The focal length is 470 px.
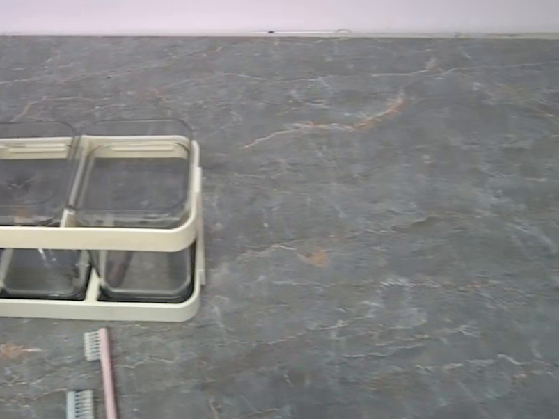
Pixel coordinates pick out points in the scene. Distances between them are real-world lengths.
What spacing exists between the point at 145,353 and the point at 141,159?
12.9 cm

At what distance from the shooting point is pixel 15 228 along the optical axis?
0.252 metres

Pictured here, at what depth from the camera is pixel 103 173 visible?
294 mm

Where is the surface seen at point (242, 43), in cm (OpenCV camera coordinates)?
(-4.9, -18.9, 58.8)

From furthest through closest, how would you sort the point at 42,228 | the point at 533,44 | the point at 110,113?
the point at 533,44 → the point at 110,113 → the point at 42,228

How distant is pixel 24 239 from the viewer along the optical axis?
0.836ft

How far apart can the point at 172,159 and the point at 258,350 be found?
138 millimetres

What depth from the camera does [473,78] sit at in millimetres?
569

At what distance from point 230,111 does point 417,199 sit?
0.196 meters

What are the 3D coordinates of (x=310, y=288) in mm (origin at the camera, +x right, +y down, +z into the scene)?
(20, 56, 374)

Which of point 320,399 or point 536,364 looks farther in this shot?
point 536,364

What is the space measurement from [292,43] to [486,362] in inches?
15.25

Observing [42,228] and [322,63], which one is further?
[322,63]

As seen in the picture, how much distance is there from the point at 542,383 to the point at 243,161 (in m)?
0.265

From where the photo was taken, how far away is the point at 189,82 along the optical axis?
1.737 ft

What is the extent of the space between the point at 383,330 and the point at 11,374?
265mm

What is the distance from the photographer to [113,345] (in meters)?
0.319

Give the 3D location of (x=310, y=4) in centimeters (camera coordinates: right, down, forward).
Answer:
(2.9, -22.3, 58.6)

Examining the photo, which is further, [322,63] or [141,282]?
[322,63]

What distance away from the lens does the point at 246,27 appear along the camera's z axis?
23.46 inches

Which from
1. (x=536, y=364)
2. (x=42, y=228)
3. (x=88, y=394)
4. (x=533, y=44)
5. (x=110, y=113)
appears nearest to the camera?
(x=42, y=228)

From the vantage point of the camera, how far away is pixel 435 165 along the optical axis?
47.5 cm

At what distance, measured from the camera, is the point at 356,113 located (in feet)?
1.687
